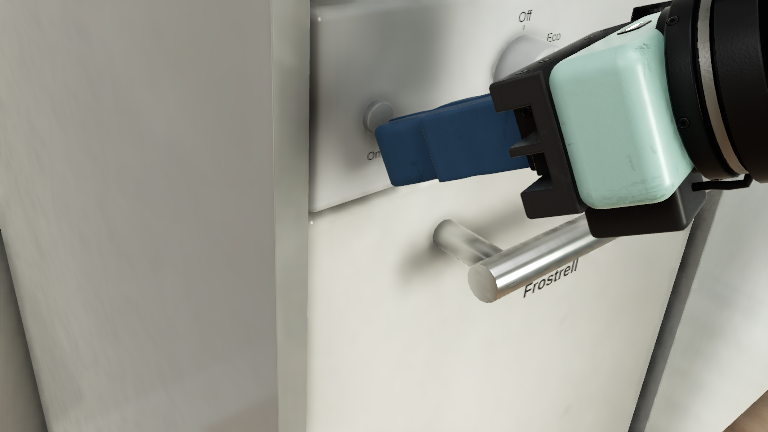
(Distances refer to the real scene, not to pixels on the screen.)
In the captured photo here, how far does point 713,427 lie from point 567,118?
92.8cm

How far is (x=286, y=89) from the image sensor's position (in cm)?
28.6

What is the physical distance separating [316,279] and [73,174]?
269 mm

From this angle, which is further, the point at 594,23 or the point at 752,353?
the point at 752,353

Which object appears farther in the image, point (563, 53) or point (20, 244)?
point (20, 244)

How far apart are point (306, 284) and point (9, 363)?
753 mm

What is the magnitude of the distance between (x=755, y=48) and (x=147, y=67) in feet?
0.936

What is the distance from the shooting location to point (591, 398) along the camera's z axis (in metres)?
0.685

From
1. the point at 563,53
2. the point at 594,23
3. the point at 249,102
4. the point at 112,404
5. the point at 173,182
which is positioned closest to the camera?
the point at 563,53

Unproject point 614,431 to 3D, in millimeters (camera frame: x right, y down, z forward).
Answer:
(246, 230, 769)

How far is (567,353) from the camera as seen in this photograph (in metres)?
0.606

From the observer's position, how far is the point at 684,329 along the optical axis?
73.9 cm

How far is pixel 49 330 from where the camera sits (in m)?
0.787

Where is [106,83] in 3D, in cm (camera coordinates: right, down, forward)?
(-16.5, -7.9, 42.7)

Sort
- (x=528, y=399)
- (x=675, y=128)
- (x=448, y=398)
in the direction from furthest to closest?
(x=528, y=399) → (x=448, y=398) → (x=675, y=128)

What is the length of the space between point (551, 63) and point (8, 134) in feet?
1.956

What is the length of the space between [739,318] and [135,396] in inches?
26.85

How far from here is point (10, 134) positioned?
66.4 centimetres

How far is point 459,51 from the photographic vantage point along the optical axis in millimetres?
359

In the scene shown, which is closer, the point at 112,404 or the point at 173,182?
the point at 173,182

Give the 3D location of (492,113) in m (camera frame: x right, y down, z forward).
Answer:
(0.042, -0.040, 0.277)

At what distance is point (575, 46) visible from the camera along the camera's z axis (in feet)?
0.871

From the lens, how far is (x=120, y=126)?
429 millimetres
